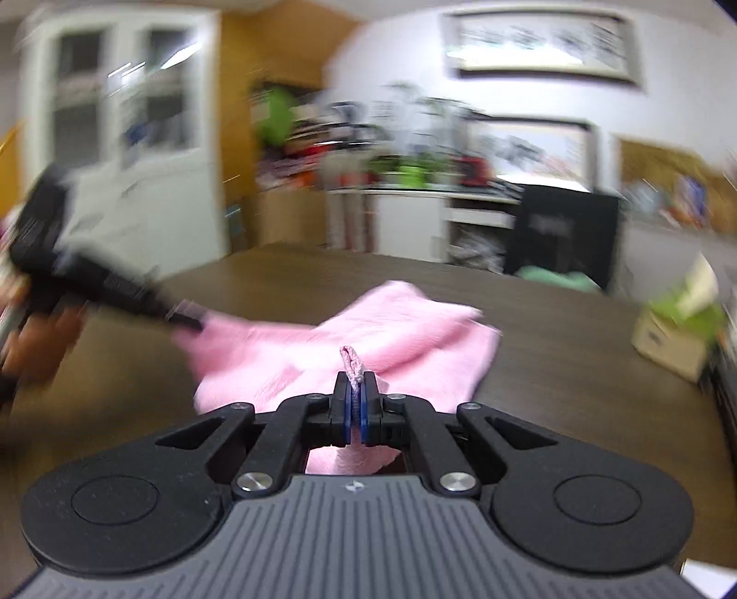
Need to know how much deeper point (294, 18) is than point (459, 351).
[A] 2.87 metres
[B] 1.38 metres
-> [B]
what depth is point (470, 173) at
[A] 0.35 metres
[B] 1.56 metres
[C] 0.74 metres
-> [B]
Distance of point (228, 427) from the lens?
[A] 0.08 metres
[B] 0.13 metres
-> [A]
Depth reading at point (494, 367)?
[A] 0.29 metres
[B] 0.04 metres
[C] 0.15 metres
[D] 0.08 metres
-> [A]
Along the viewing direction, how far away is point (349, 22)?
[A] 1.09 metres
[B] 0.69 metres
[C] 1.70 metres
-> [C]
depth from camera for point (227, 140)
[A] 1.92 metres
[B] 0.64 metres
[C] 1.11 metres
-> [A]
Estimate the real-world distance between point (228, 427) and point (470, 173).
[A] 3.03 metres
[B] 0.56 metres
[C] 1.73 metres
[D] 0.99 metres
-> [C]
